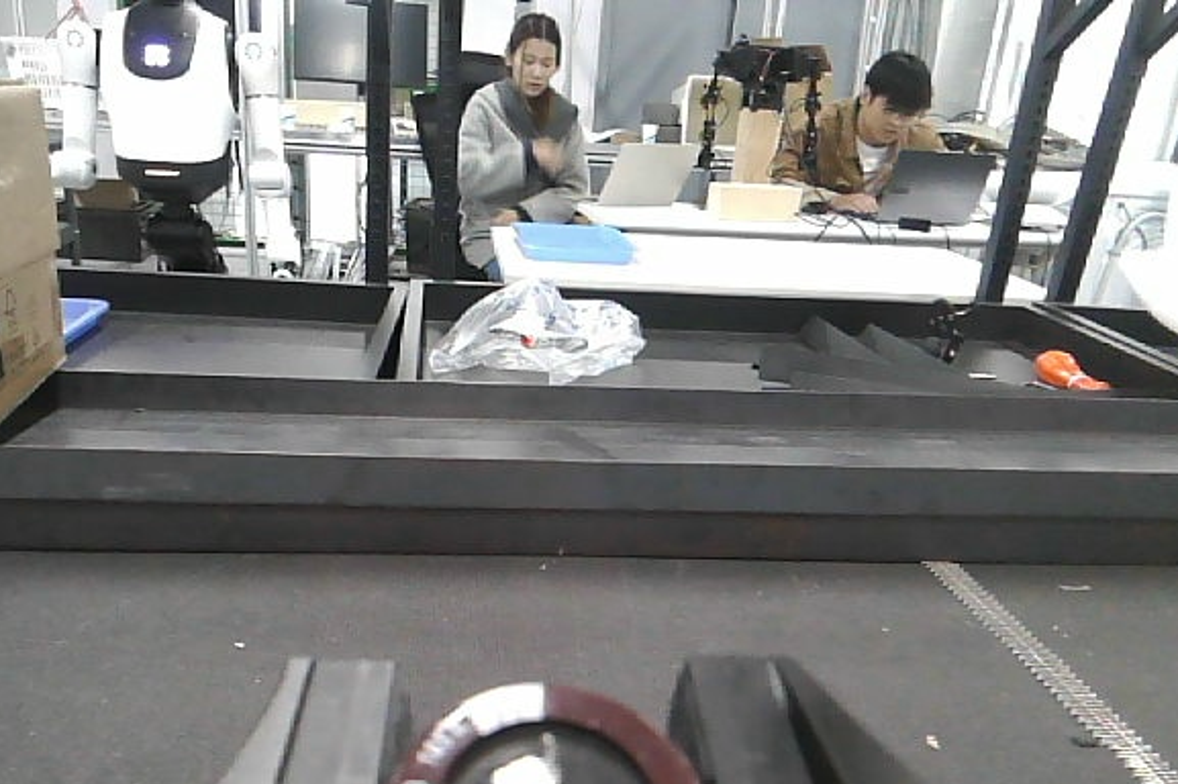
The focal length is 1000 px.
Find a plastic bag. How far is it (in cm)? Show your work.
Location: (523, 327)
Edges: (457, 323), (642, 340)
Apparent size = √((642 - 457)² + (340 - 323)²) = 186 px
Actual size ≈ 25.9 cm
Depth = focal length × actual size / apparent size = 1000 × 25.9 / 186 = 139.2 cm
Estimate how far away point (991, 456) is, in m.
0.952
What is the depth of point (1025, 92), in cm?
170.6
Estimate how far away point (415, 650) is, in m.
0.614
